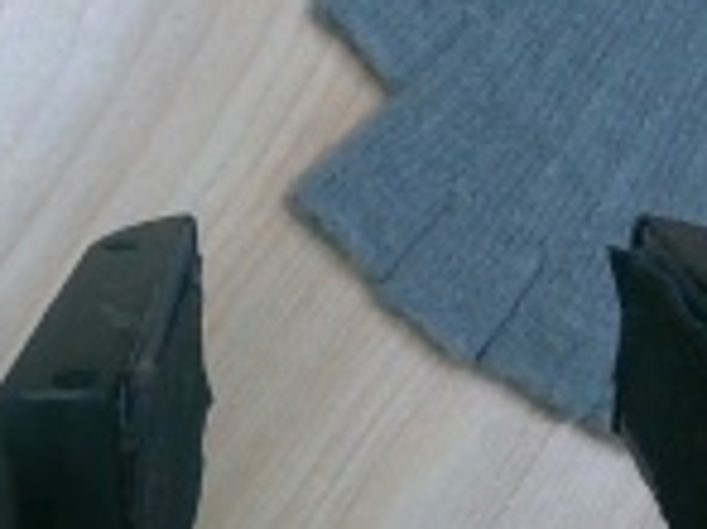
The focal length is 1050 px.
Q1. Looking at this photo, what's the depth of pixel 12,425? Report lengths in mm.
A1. About 79 mm.

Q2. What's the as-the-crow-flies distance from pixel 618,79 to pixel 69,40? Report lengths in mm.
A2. About 114 mm.

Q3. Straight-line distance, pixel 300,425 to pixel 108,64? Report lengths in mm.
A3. About 83 mm.

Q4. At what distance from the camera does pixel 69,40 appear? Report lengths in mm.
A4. About 214 mm.

